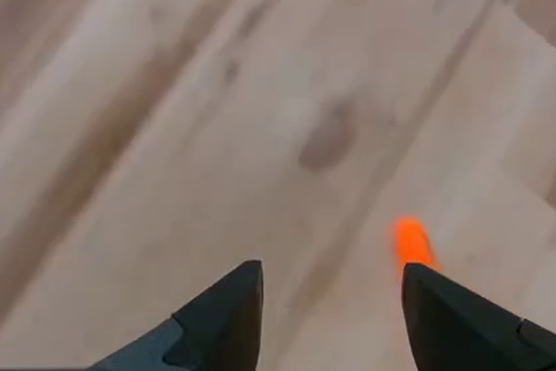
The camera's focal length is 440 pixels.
- finger-to-orange marker gap: 88 mm
